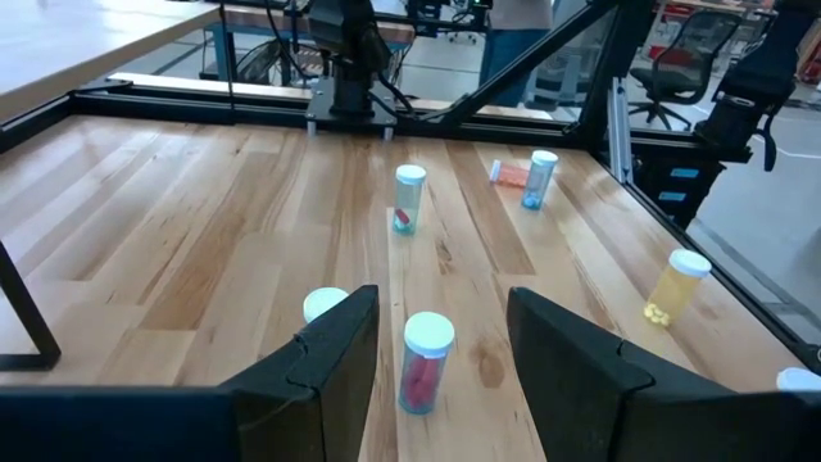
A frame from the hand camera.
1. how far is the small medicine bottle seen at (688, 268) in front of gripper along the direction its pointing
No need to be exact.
Approximately 7 inches
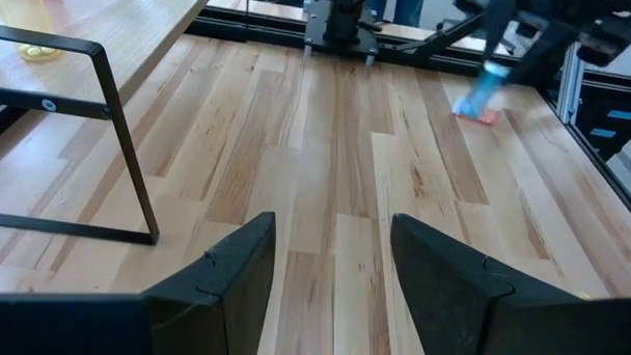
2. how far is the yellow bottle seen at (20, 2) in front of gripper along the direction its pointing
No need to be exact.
Approximately 5 inches
